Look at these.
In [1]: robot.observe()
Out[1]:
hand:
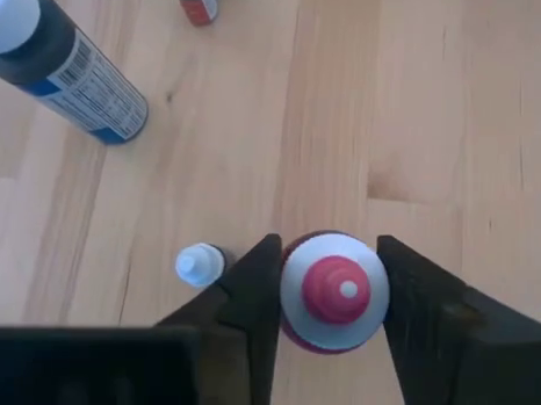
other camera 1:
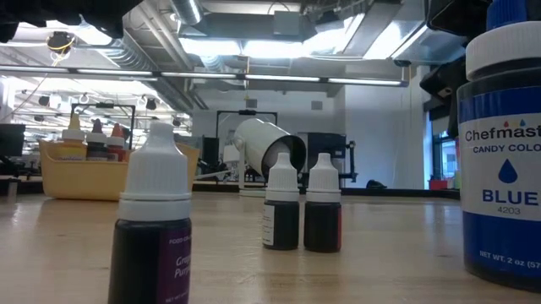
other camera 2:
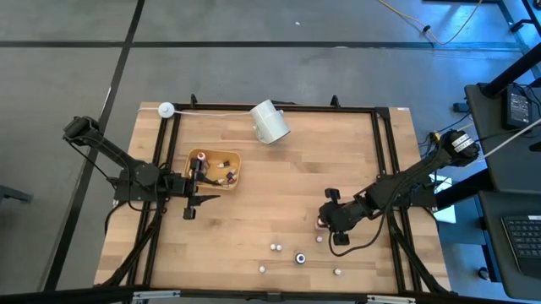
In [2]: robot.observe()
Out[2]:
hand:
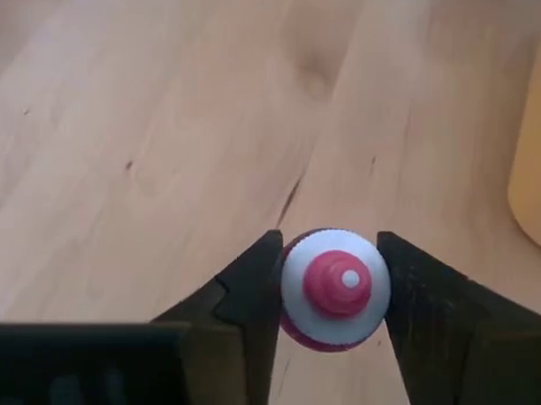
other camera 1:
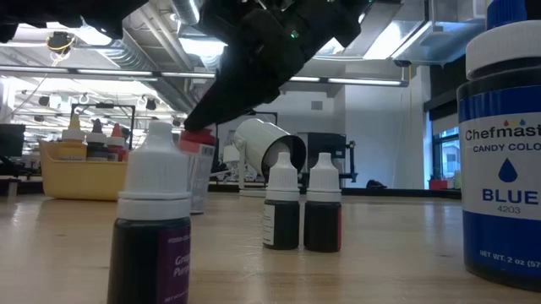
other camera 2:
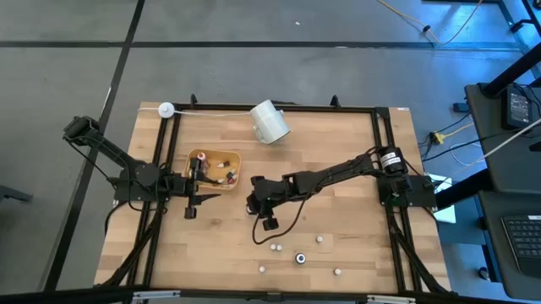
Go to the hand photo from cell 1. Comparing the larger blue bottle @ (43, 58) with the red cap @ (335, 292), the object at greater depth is the larger blue bottle.
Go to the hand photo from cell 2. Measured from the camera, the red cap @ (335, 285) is 8 cm away.
